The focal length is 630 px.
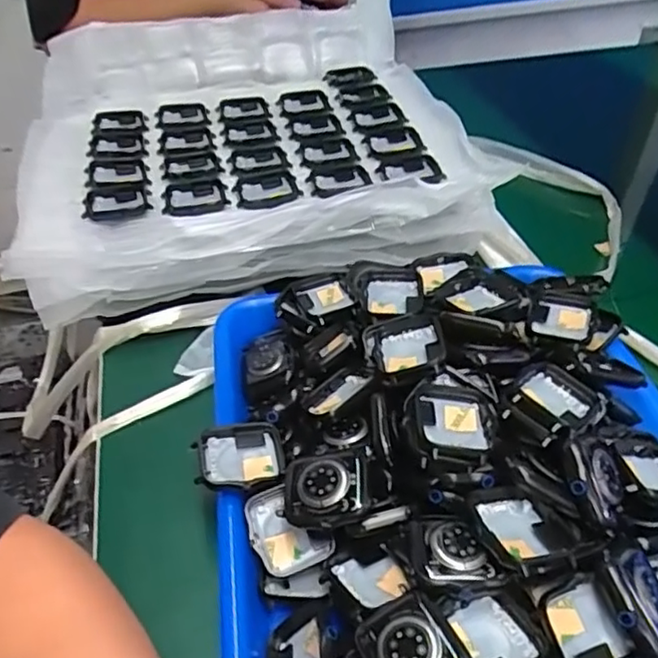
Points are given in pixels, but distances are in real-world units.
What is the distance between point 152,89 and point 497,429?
0.554 meters

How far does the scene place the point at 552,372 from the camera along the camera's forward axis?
337 mm

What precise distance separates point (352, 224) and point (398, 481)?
20.2 centimetres

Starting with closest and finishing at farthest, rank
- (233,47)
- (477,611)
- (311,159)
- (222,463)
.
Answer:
(477,611), (222,463), (311,159), (233,47)

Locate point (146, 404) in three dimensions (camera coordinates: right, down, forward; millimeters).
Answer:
(-116, 48, 396)

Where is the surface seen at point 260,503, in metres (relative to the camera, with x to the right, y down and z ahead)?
(-0.035, 0.089, 0.316)

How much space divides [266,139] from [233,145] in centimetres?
2.9

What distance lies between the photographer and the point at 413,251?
1.569ft

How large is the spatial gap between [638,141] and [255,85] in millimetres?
583

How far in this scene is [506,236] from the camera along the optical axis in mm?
488

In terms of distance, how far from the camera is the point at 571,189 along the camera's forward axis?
22.99 inches

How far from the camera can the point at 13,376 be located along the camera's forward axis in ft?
3.697

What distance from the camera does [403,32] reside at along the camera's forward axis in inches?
48.53

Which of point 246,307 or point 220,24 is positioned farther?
point 220,24

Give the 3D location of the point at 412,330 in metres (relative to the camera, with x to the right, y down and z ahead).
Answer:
(0.047, 0.001, 0.361)

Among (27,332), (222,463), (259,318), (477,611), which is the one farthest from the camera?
(27,332)

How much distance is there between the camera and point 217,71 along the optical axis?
24.88 inches

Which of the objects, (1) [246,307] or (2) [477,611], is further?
(1) [246,307]

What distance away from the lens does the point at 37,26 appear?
3.673 feet

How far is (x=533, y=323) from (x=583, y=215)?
27.2cm

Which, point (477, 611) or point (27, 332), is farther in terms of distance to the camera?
point (27, 332)

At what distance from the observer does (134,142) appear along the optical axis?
0.545 metres

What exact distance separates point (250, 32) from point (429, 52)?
74.4 centimetres
